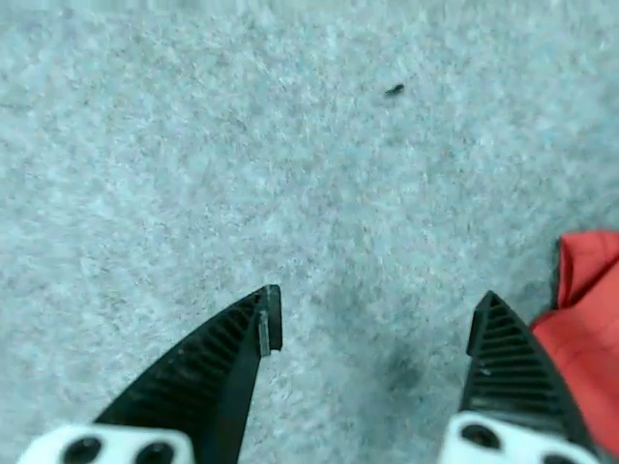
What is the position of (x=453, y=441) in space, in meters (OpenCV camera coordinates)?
(0.025, 0.035, 0.071)

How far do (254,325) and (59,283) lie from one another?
98 millimetres

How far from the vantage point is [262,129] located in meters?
0.161

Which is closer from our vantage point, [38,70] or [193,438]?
[193,438]

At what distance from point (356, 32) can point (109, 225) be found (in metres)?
0.115

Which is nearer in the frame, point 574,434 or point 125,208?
point 574,434

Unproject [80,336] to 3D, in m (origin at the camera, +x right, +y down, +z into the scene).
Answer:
(-0.084, 0.043, 0.172)

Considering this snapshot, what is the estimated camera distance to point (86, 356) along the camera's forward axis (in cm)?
17.2

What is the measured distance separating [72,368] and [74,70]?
114mm

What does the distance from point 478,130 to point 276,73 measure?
75 millimetres

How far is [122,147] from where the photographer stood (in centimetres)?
16.2

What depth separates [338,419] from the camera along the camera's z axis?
0.169m

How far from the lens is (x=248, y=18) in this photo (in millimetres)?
156

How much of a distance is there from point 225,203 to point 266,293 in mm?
52

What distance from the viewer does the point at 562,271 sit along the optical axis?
0.155 m

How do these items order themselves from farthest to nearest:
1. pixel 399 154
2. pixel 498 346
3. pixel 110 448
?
pixel 399 154
pixel 498 346
pixel 110 448

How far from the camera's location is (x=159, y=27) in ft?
0.515

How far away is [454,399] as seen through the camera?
0.543ft

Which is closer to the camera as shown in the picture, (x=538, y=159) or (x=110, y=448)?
(x=110, y=448)

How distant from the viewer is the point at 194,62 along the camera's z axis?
15.8 centimetres

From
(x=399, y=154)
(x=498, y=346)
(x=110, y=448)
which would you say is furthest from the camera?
(x=399, y=154)

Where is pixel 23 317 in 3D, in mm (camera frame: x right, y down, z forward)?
(-107, 35, 172)

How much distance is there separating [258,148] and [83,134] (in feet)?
0.211
